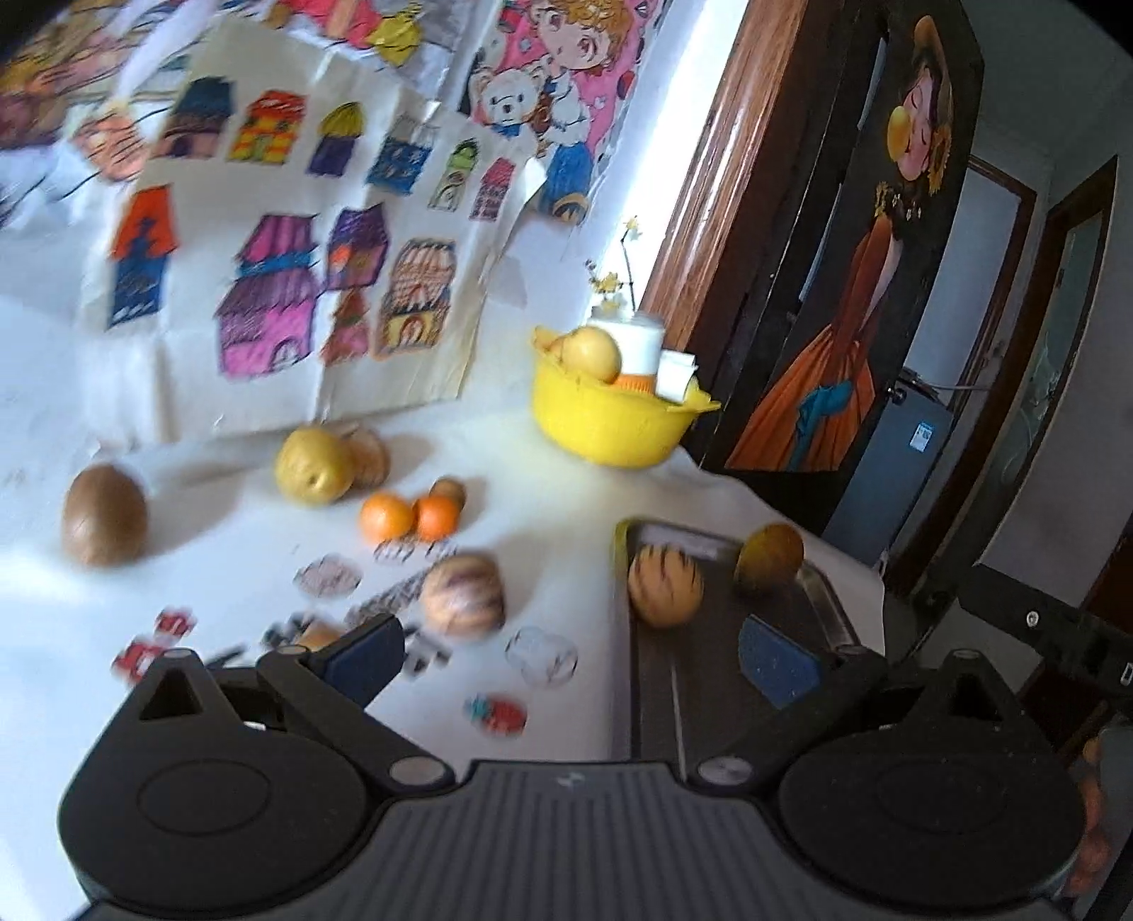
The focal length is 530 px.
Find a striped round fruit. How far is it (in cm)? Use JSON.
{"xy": [664, 586], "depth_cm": 33.0}
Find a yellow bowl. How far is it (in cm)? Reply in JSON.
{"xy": [618, 420], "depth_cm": 50.2}
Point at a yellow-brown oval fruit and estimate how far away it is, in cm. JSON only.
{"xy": [769, 555], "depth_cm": 40.4}
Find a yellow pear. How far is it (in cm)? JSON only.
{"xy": [314, 466], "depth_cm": 30.8}
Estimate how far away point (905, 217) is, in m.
0.916
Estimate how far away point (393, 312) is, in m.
0.391
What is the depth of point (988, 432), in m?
1.773
